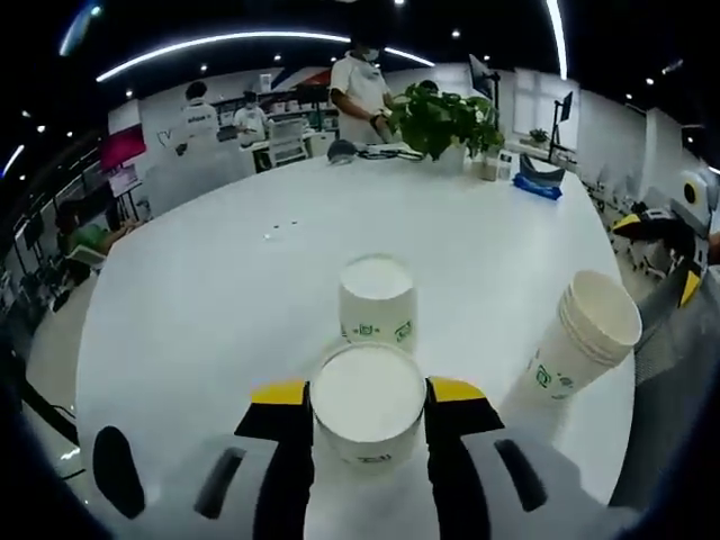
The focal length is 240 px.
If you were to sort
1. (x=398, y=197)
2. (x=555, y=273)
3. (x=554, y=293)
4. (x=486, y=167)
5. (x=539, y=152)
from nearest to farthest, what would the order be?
1. (x=554, y=293)
2. (x=555, y=273)
3. (x=398, y=197)
4. (x=486, y=167)
5. (x=539, y=152)

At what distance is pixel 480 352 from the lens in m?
0.199

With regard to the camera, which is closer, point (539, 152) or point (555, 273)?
point (555, 273)

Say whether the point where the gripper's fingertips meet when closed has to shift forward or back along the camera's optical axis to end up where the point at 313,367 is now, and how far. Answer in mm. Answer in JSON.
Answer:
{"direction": "forward", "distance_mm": 75}

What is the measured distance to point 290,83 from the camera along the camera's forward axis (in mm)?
4099

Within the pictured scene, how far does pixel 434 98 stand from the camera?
0.582 metres

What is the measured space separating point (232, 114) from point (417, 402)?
5332mm

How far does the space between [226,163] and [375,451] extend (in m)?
1.036

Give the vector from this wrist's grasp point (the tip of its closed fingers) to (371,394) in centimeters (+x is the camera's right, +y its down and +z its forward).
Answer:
(0.5, 0.5, -3.0)

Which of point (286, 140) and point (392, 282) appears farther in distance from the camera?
point (286, 140)

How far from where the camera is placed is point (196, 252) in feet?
1.245

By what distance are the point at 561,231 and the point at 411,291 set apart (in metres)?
0.485

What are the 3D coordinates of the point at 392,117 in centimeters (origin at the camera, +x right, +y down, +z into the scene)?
(8.4, -48.6, 64.8)

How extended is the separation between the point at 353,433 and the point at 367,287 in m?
0.094

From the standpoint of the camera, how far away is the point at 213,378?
18.1 cm

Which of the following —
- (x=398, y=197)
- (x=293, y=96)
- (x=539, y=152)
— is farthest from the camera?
(x=293, y=96)

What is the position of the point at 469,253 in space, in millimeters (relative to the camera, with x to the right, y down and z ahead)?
(156, -24, 333)

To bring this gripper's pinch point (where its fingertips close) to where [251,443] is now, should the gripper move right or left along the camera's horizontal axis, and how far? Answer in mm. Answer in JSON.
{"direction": "left", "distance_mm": 32}

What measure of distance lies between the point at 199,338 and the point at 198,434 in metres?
0.120

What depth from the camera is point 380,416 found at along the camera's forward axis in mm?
85

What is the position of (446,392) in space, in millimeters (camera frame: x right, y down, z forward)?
(34, 52, 87)

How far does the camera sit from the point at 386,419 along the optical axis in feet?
0.277

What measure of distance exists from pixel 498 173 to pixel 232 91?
17.116ft

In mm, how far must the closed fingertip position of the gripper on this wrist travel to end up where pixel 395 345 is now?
52

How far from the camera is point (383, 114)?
1218 mm

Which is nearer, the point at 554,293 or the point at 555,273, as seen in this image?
the point at 554,293

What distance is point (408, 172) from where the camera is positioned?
2.357 ft
